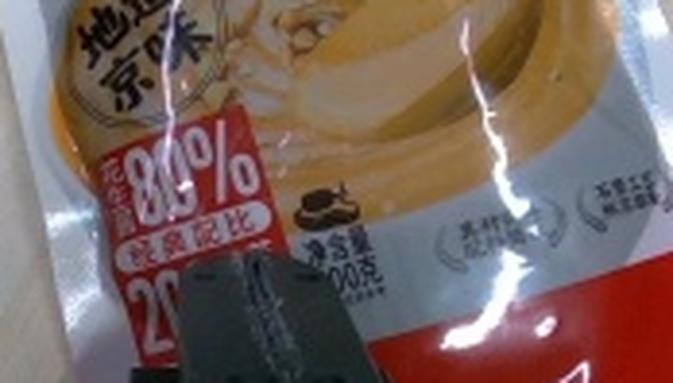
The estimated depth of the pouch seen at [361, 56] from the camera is 119 mm.
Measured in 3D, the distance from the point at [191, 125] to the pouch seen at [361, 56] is 25 mm.
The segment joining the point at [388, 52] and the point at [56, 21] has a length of 48 mm.
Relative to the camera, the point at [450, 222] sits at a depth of 116 mm.
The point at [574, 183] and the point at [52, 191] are 72 mm apart.
